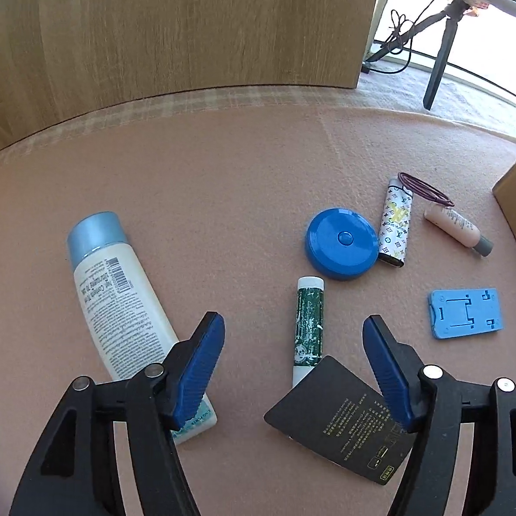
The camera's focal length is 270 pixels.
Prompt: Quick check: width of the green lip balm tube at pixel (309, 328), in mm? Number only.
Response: 16

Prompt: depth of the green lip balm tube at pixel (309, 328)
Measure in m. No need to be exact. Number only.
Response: 0.14

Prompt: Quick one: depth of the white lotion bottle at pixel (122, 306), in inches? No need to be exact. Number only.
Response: 5

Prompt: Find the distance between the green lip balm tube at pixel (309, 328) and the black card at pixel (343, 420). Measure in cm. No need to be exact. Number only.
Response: 6

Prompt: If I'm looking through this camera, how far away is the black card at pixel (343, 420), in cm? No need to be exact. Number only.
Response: 12

